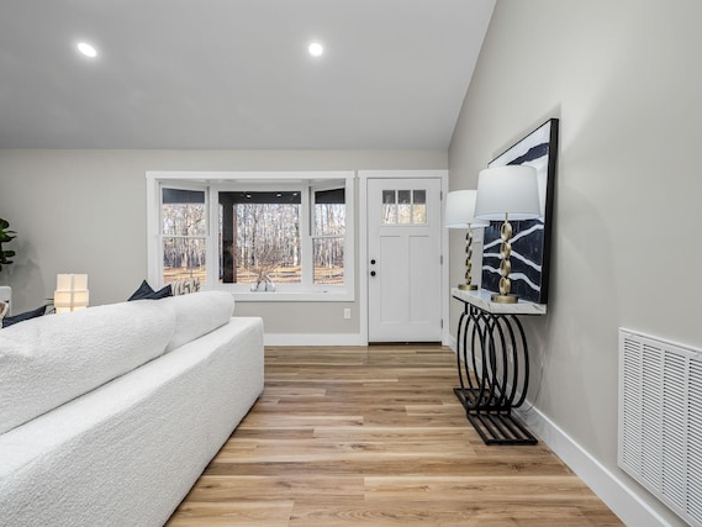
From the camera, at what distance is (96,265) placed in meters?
4.36

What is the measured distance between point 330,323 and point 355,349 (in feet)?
1.47

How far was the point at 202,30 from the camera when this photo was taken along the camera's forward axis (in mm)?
3083

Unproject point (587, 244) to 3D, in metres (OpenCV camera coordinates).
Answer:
(1.07, -0.08, 1.69)

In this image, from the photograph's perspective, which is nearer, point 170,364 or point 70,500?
point 70,500

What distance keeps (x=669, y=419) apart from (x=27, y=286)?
221 inches

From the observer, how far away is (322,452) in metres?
1.98

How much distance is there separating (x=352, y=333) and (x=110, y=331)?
3.19 metres

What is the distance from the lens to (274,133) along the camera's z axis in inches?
161

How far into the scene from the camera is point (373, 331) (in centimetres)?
433

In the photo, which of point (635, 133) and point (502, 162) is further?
point (502, 162)

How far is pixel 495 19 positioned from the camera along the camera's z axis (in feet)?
9.33

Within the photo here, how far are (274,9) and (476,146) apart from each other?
1947 mm

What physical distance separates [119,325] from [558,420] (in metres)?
2.07

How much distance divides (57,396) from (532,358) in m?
2.24

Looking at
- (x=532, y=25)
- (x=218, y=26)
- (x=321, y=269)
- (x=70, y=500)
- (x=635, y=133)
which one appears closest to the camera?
(x=70, y=500)

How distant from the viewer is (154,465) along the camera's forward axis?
4.35 feet

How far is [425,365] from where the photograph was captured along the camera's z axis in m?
3.50

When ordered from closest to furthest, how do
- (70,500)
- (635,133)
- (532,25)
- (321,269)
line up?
(70,500)
(635,133)
(532,25)
(321,269)

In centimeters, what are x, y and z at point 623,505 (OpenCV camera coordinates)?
(105, 93, 144)

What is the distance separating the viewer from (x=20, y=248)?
4.35 metres

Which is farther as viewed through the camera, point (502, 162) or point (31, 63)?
point (31, 63)

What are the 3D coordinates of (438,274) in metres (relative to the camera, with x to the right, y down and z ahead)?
(0.99, 0.13, 4.27)
